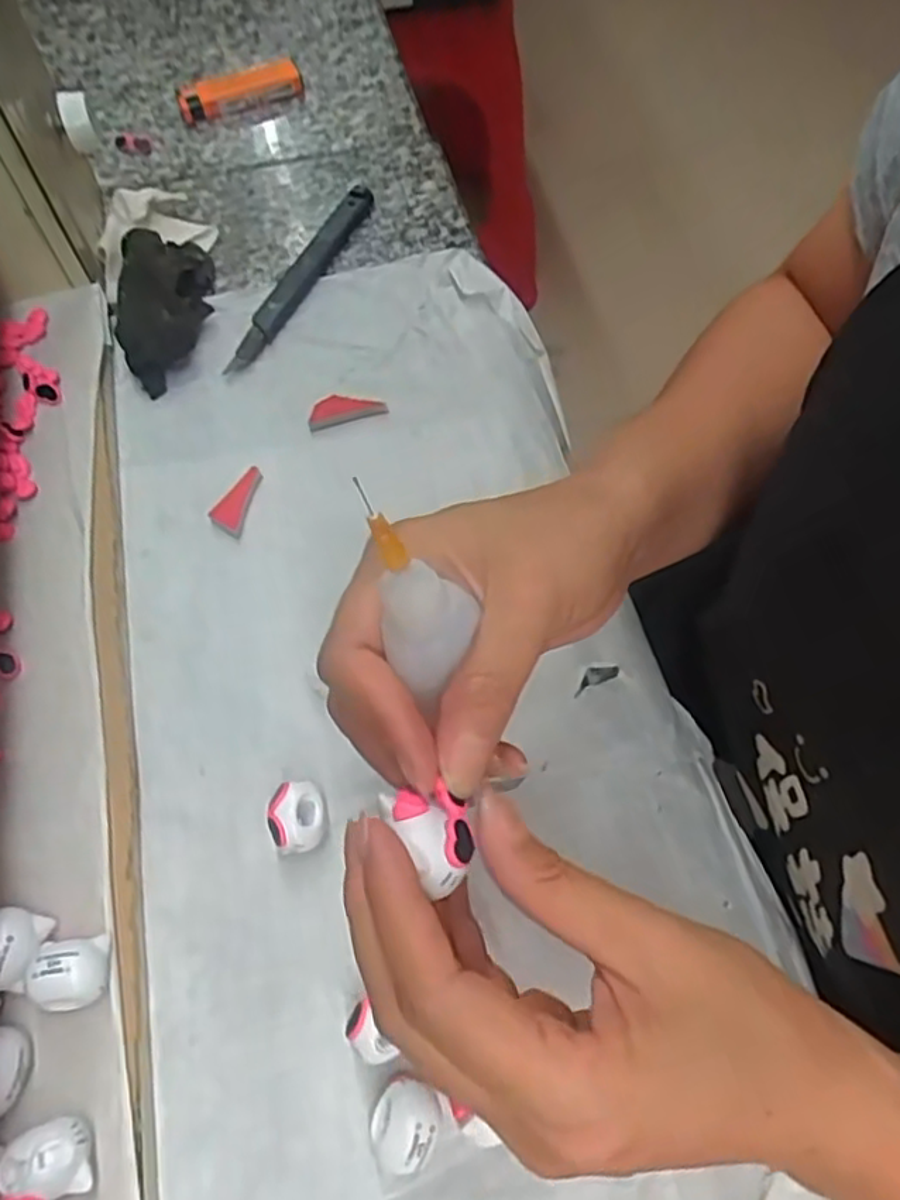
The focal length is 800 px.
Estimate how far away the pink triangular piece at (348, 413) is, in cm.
39.5
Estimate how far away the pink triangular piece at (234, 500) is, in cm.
37.2
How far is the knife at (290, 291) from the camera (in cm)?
43.4
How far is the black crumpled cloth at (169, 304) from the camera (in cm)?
41.2
